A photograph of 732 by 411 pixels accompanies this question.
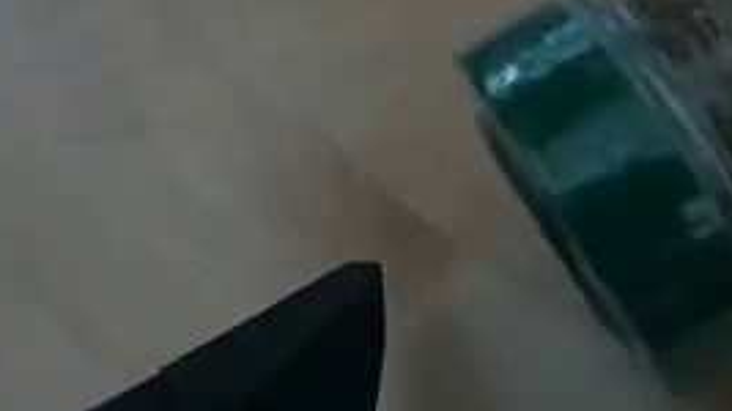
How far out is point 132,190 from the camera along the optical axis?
0.469 feet

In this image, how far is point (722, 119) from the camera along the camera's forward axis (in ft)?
0.263

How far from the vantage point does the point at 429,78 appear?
13.1 cm

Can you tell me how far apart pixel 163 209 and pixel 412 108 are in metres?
0.040

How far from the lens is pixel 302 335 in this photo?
86 mm

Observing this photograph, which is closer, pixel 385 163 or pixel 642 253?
pixel 642 253

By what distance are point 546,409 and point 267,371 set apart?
46mm

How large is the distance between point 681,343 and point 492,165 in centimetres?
4.5

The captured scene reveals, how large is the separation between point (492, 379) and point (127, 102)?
0.073m

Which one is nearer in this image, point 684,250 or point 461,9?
point 684,250

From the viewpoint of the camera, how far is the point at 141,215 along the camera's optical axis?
0.141 m

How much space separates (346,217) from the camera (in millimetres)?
129

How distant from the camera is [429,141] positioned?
12.8cm

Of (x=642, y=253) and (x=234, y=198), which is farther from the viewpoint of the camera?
(x=234, y=198)

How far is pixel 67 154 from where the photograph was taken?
5.88 inches

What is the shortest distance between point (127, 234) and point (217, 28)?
3.4 cm

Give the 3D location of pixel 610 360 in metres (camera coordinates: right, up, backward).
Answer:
(0.031, -0.020, -0.110)

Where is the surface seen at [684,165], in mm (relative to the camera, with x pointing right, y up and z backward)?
(29, 4, -79)

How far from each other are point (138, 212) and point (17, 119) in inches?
1.17

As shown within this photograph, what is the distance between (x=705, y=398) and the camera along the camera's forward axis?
104mm

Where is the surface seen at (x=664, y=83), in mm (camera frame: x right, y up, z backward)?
(29, 12, -82)
